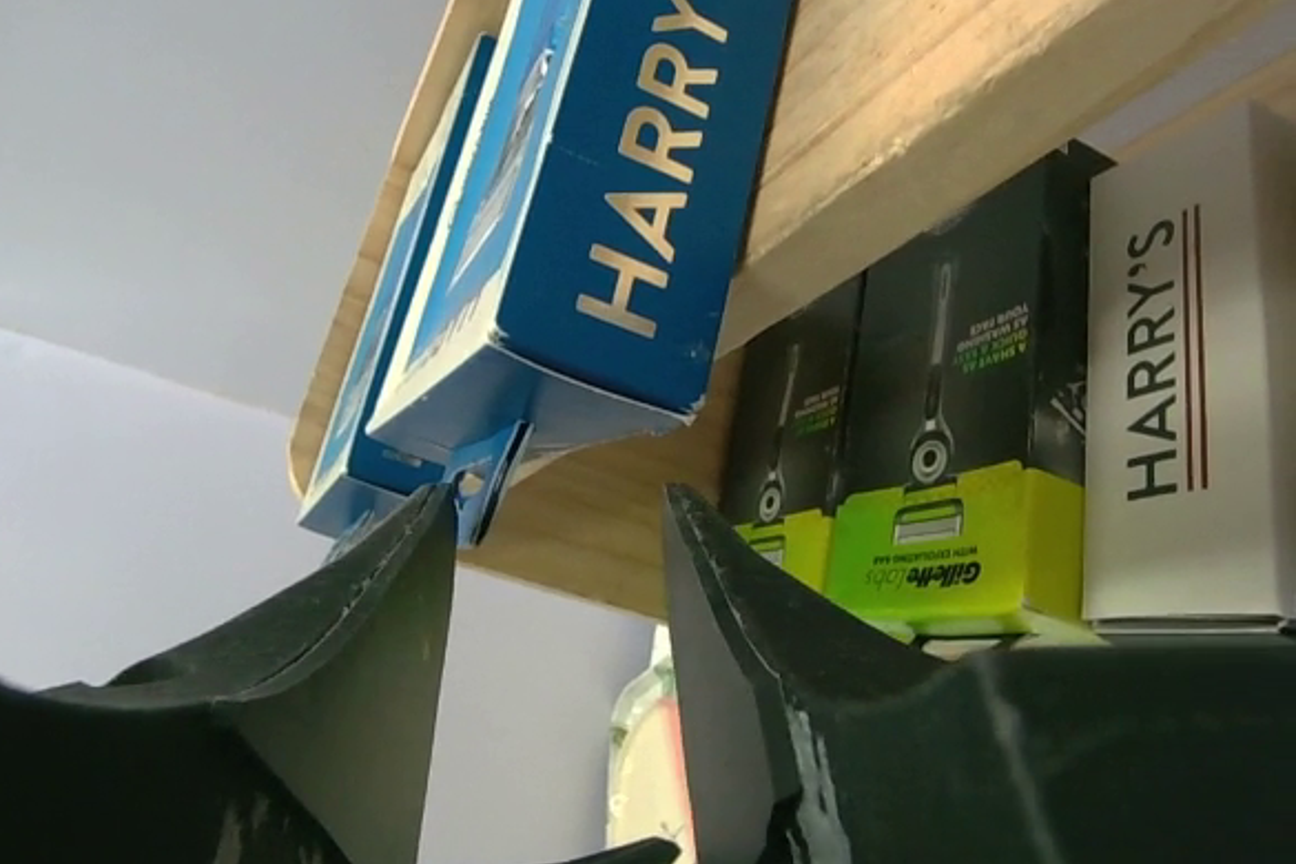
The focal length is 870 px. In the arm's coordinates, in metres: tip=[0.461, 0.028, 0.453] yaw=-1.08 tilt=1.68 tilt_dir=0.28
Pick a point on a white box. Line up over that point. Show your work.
White box: pixel (1190, 472)
Going straight down, the gripper lands at: (557, 505)
Offset right in the image ≈ 0.029 m
Offset up in the image ≈ 0.073 m
Image right, in the arm's axes = (cos(yaw), sin(yaw)) = (cos(-1.08), sin(-1.08)) = (0.471, -0.882)
Image up, in the arm's axes = (-sin(yaw), cos(yaw)) = (0.882, 0.471)
Move = offset right · image right + offset up · image up = 0.029 · (0.471, -0.882) + 0.073 · (0.882, 0.471) = (0.078, 0.009) m
New position = tip + move = (0.461, 0.028) + (0.078, 0.009) = (0.539, 0.037) m
Distance to move = √(0.078² + 0.009²) = 0.079 m
Lined up before moving (within 0.02 m)? 0.079 ≥ 0.02, so no
